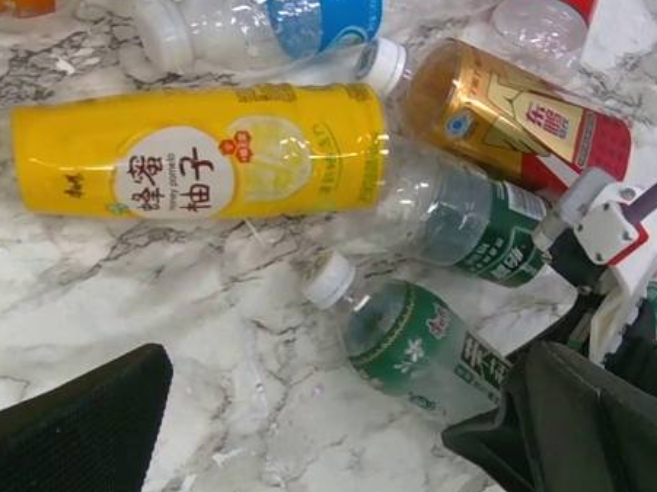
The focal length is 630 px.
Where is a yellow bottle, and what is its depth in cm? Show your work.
Pixel: (270, 149)
Edges: (137, 93), (144, 217)
Size in the image = sqrt((144 - 137)^2 + (217 - 93)^2) = 124 px
Physical size ≈ 5.6 cm
Depth = focal length * physical size / size in the image = 630 * 5.6 / 124 = 28.5 cm
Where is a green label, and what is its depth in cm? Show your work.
Pixel: (506, 261)
Edges: (492, 281), (532, 194)
Size in the image = sqrt((532 - 492)^2 + (281 - 194)^2) = 96 px
Physical size ≈ 5.8 cm
Depth = focal length * physical size / size in the image = 630 * 5.8 / 96 = 38.1 cm
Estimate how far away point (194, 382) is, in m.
0.349
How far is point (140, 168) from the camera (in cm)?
27.8
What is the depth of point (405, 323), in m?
0.340
